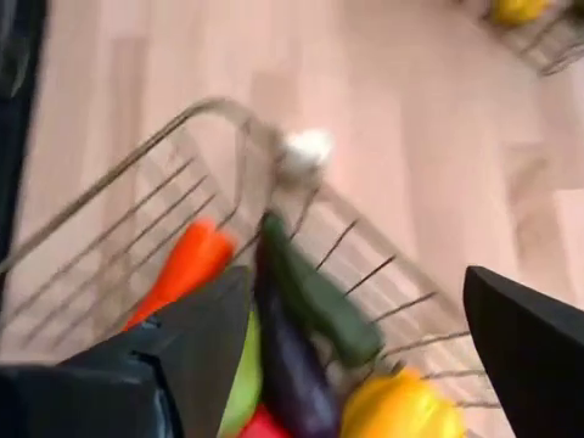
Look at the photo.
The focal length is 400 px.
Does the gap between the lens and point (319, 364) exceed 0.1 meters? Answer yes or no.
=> Yes.
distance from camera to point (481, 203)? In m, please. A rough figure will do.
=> ~0.34 meters.
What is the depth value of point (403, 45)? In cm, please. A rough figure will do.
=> ~39 centimeters.
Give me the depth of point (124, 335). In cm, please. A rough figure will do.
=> ~7 centimeters.
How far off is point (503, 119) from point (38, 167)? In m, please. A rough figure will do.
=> ~0.43 meters.
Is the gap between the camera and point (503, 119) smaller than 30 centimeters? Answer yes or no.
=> No.
